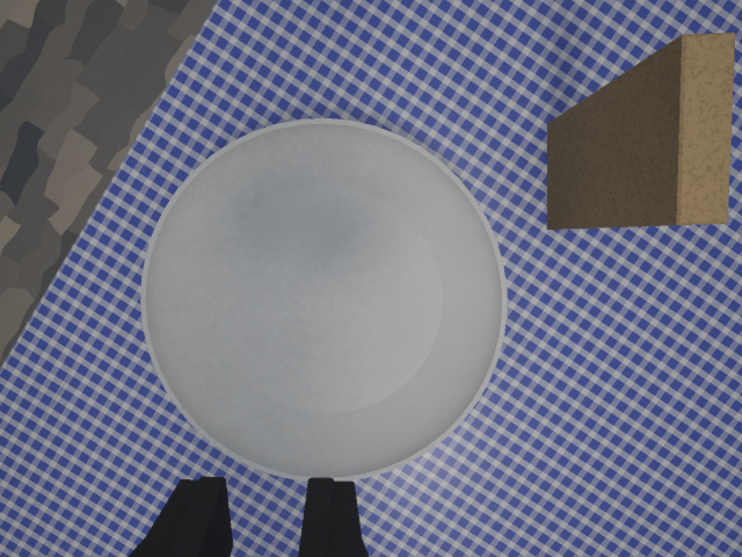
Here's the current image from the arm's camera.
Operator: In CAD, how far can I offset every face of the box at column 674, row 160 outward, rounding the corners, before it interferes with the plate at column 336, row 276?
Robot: 35 millimeters
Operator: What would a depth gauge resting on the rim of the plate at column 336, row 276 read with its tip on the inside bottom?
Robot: 20 millimeters
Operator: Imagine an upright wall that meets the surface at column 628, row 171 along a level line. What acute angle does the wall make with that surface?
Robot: 0°
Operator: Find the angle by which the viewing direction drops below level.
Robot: 85°
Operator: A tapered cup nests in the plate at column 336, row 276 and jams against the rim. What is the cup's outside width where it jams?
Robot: 187 millimeters
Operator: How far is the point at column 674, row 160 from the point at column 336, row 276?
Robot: 167 millimeters
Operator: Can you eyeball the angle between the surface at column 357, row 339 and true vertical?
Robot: 90°
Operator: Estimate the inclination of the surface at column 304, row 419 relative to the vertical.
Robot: 64°
